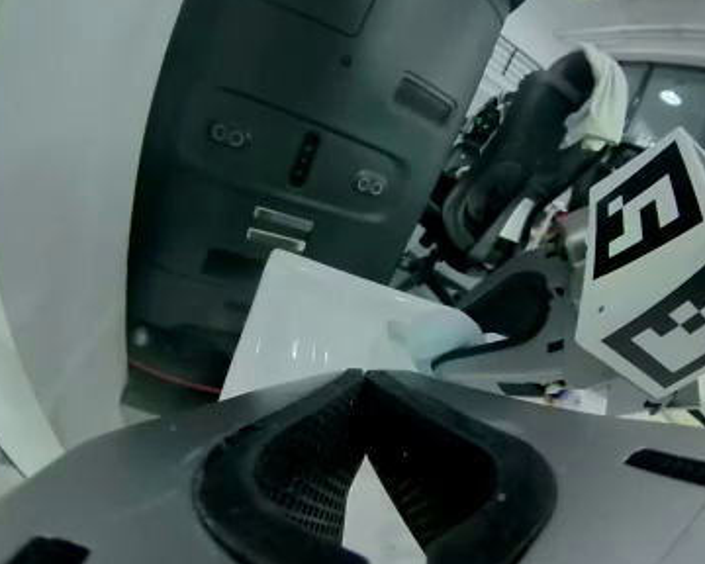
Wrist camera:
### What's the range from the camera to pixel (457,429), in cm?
About 6.9 cm from the camera.

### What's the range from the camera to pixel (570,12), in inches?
Its depth is about 137.3 in.

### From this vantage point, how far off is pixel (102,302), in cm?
34.6 cm from the camera.

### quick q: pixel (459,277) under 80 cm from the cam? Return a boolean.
False

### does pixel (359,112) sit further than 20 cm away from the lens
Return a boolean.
True

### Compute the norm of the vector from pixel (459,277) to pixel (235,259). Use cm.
Around 126.5 cm.

